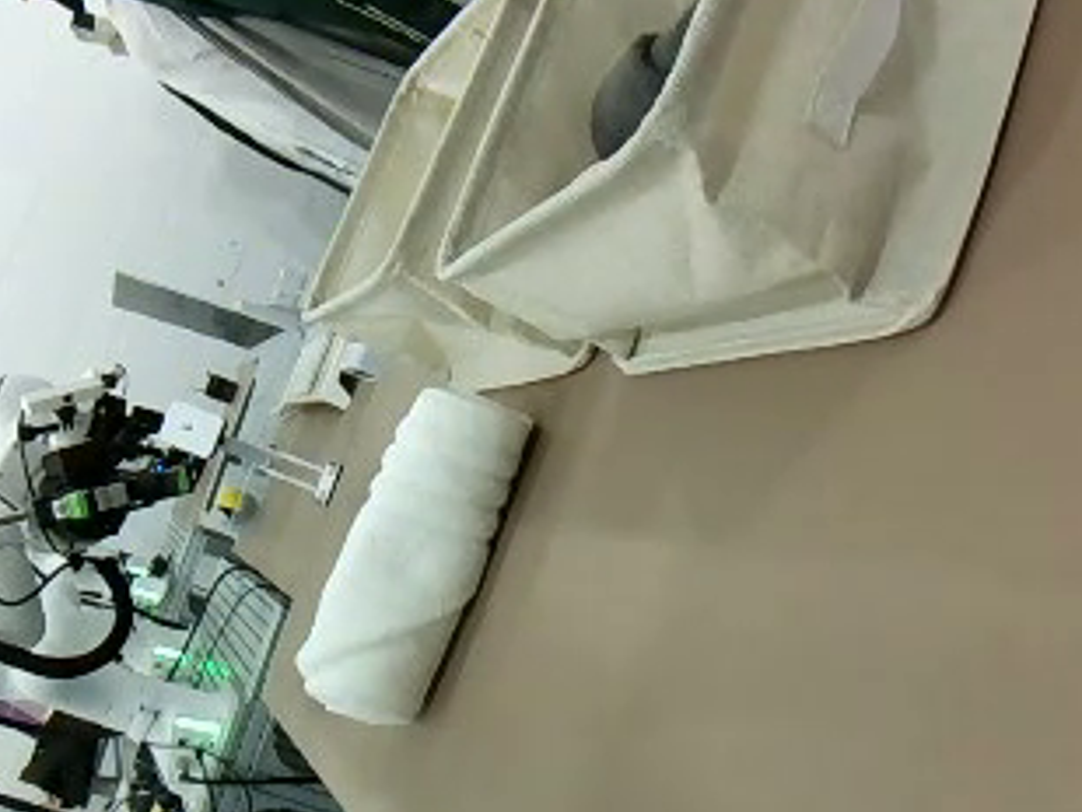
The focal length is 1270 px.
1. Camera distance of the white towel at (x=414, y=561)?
74.7 centimeters
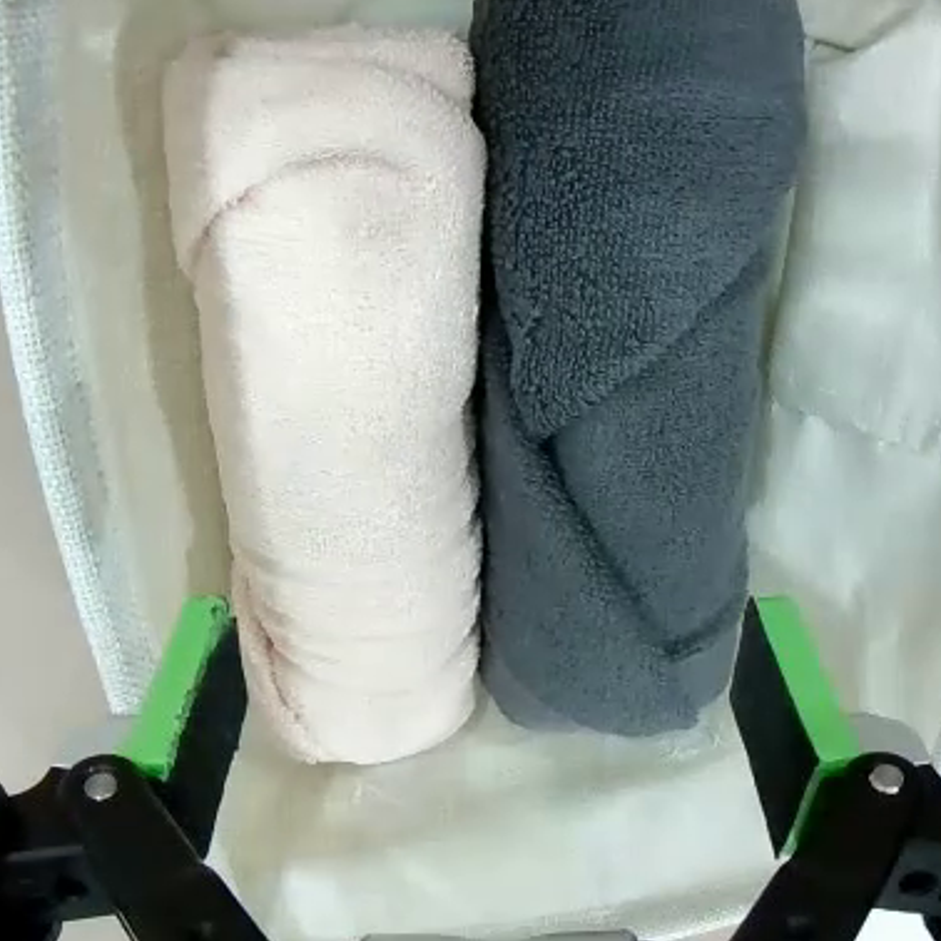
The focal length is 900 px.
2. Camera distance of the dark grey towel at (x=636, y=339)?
20.1 centimeters
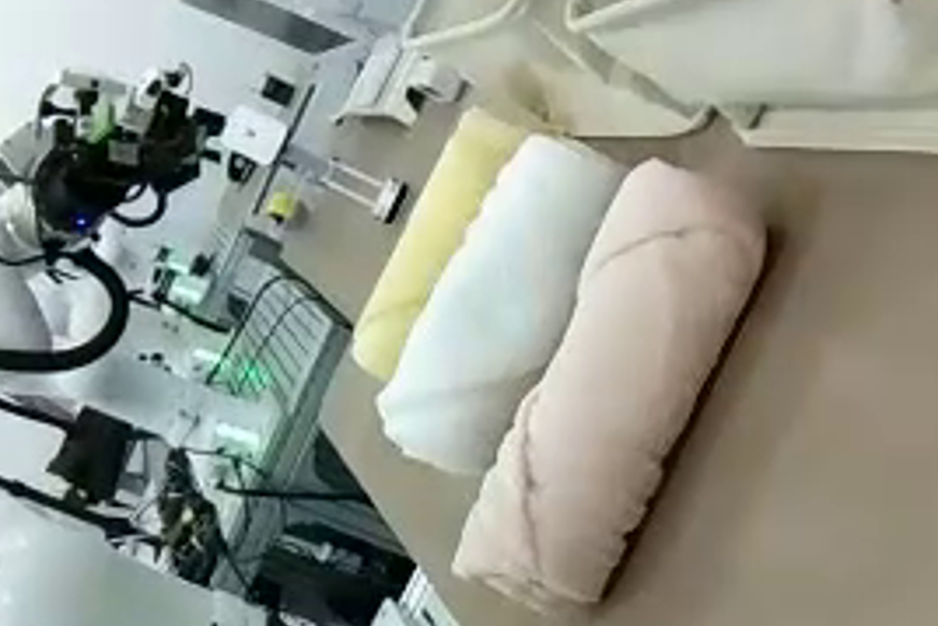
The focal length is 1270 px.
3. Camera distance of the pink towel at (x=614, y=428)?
56.5 centimeters
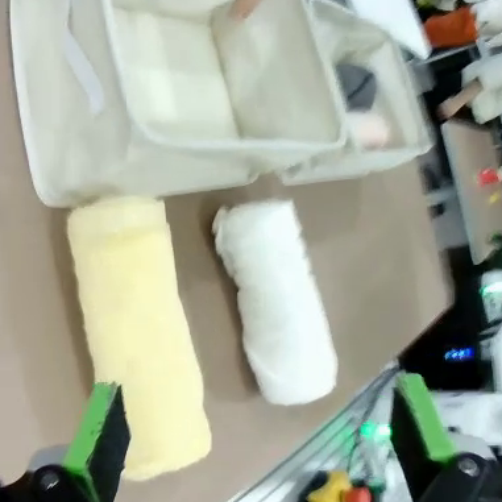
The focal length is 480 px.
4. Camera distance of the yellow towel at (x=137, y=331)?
33.0 centimeters
